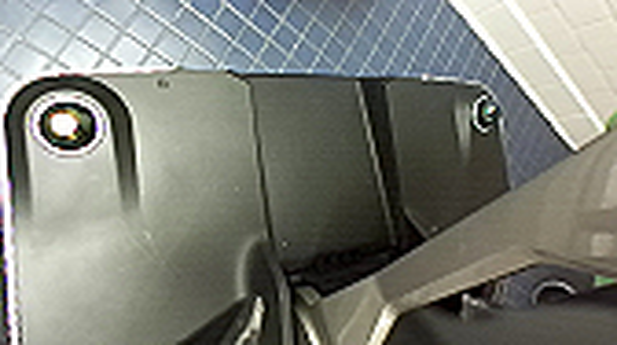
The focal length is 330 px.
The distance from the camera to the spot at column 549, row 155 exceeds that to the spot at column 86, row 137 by 79.6cm.
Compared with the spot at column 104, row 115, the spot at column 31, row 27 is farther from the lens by 21.4cm.
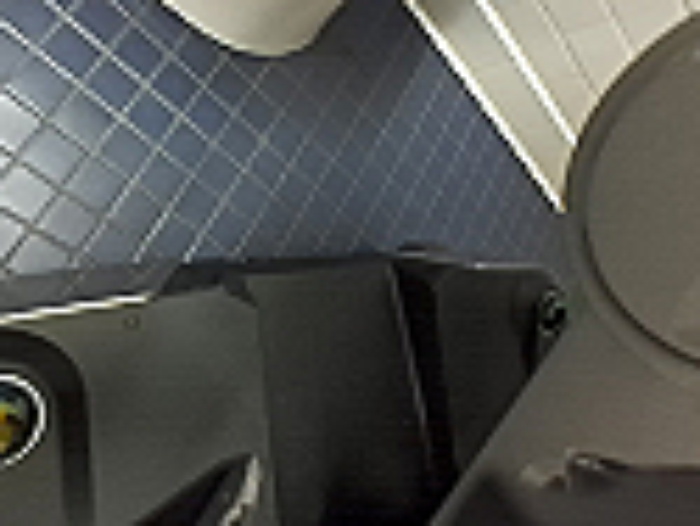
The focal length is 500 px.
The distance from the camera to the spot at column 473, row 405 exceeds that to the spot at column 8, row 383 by 24.0cm.
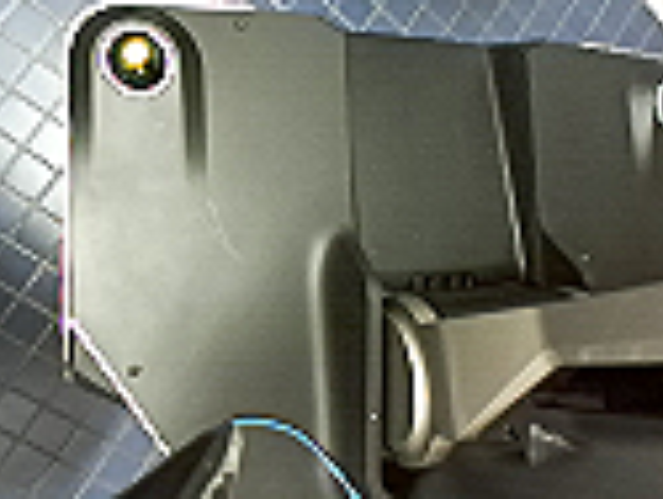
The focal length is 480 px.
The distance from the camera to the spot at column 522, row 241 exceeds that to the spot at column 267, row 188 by 10.1cm.
